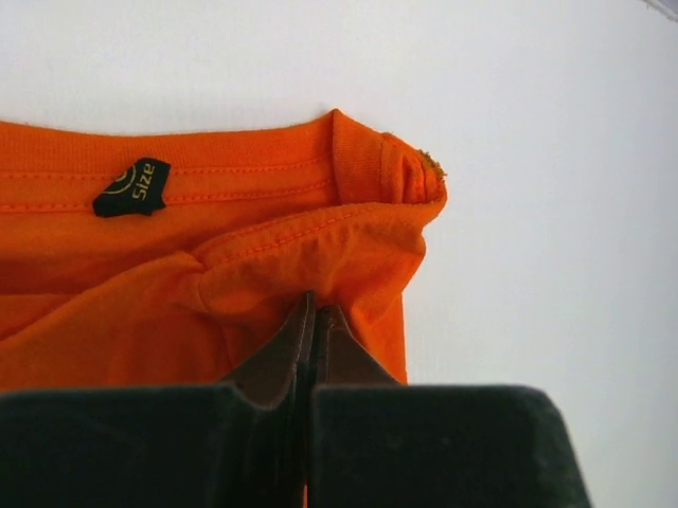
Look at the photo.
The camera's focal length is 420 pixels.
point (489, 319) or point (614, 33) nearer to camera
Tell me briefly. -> Weighing point (489, 319) against point (614, 33) for camera distance, the nearer is point (489, 319).
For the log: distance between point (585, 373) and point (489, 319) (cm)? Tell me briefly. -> The straight-line distance between point (585, 373) and point (489, 319) is 12.1 cm.
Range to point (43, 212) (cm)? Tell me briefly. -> The distance between the lens and point (43, 212) is 10.0 cm.
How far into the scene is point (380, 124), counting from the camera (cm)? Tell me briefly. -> Seen from the camera, point (380, 124) lies at a depth of 15.7 cm.
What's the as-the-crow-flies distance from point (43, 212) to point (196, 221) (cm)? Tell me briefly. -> The 3D distance between point (43, 212) and point (196, 221) comes to 3.6 cm.
